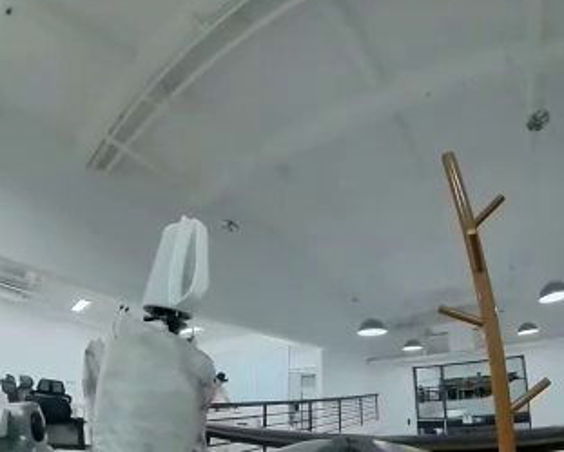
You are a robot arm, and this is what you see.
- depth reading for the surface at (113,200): 3.68 meters.
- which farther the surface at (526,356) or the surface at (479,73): The surface at (526,356).
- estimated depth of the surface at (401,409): 5.89 meters.
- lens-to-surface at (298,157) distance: 3.27 meters.
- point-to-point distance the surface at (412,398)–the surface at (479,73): 7.47 meters.
